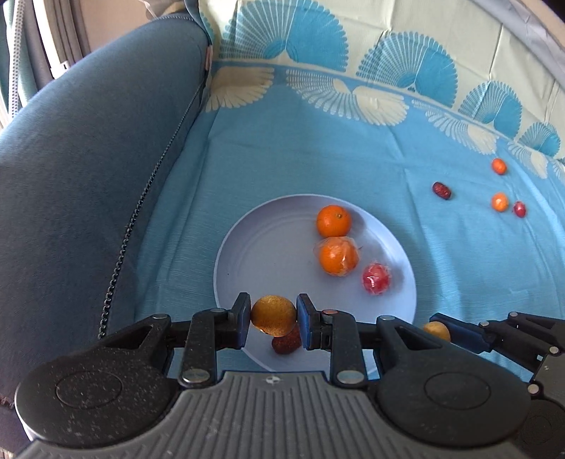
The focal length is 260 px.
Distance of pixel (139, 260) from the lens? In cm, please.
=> Around 24.8cm.
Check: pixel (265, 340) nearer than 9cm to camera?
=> no
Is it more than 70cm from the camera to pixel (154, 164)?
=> no
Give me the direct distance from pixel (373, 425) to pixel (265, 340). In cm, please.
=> About 18.5cm.
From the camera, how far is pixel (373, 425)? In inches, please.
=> 1.6in, roughly.
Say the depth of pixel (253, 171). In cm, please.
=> Roughly 34.0cm from the viewpoint.
